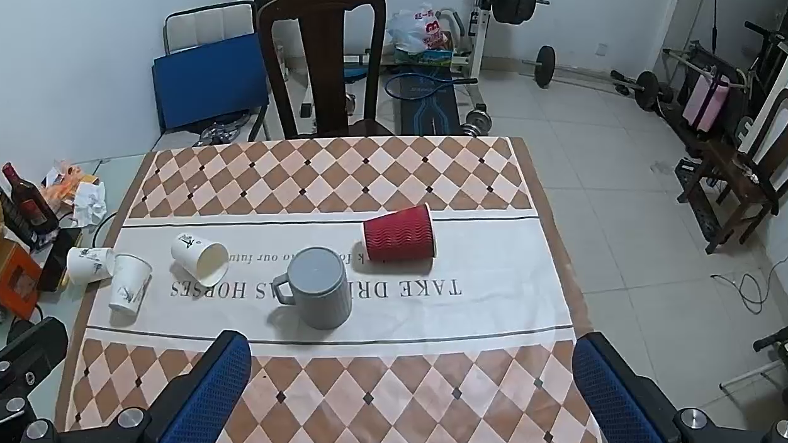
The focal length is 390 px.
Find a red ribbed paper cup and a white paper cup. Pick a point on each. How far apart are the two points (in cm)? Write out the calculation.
Red ribbed paper cup: at (399, 233), depth ≈ 57.6 cm
White paper cup: at (199, 255), depth ≈ 52.4 cm
Difference across the image ≈ 30.5 cm
Depth difference = 57.6 − 52.4 = 5.2 cm
Straight-line distance = √(difference across the image² + depth difference²) = √(30.5² + 5.2²) = 30.9 cm
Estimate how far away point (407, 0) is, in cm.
211.2
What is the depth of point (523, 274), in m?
0.619
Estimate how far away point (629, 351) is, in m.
1.255
